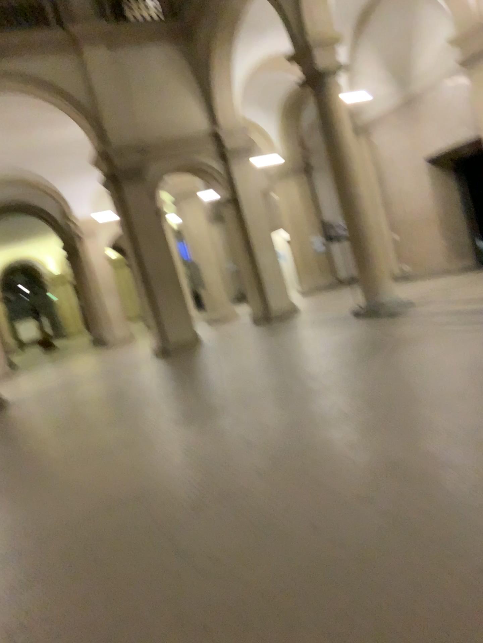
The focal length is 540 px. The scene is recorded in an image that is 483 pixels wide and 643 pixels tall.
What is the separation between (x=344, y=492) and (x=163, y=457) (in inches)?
67.6

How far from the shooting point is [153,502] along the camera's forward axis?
3.36 m

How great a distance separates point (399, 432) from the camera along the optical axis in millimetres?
3377

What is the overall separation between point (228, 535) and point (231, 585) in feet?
1.38

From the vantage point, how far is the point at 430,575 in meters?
2.01

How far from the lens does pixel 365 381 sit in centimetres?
459

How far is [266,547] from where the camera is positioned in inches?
98.5

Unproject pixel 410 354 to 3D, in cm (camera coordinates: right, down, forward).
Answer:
(158, 37, 498)

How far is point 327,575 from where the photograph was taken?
2.19 meters

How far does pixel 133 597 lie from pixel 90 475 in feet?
6.18

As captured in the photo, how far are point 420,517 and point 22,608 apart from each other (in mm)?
1920

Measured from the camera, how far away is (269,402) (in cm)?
480

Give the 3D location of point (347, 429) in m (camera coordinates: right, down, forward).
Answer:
(0.73, 0.79, 3.67)

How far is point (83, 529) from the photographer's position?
3254 millimetres

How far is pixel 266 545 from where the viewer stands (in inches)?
99.3

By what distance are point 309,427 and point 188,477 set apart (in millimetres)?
951

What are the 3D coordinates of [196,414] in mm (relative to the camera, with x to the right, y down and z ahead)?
(-407, 926, 4965)
